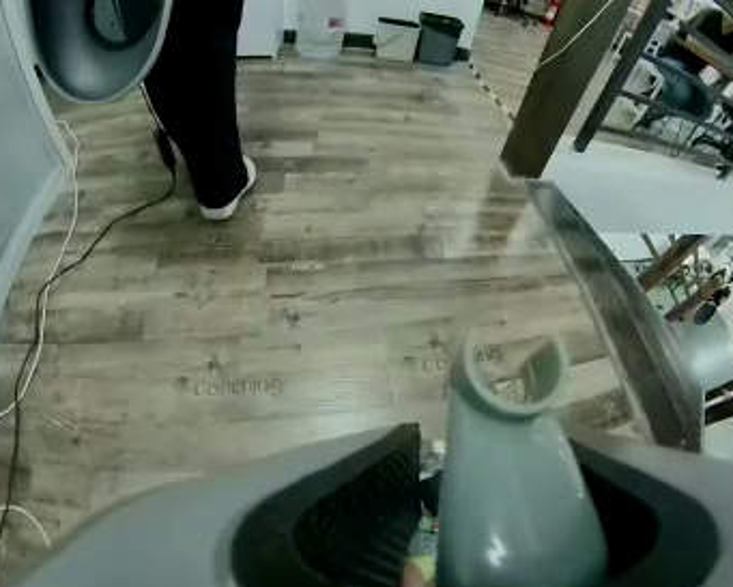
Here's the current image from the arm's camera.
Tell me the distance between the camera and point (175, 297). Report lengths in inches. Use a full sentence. The image puts point (175, 297) at a depth of 35.9 inches.
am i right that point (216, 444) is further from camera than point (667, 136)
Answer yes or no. No
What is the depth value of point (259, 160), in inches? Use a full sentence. Point (259, 160) lies at roughly 48.5 inches from the camera.
